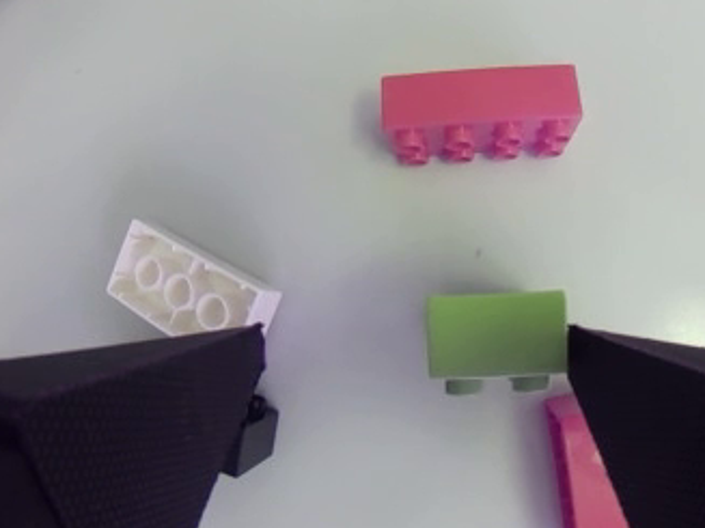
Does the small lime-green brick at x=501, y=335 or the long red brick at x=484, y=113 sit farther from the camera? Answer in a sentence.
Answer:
That would be the long red brick.
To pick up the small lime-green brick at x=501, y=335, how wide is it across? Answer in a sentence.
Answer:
It's about 1.9 cm across.
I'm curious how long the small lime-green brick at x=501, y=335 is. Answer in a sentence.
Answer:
I'd put the small lime-green brick at x=501, y=335 at 3.1 cm.
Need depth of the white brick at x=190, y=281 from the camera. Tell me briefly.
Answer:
Maybe 16.0 cm.
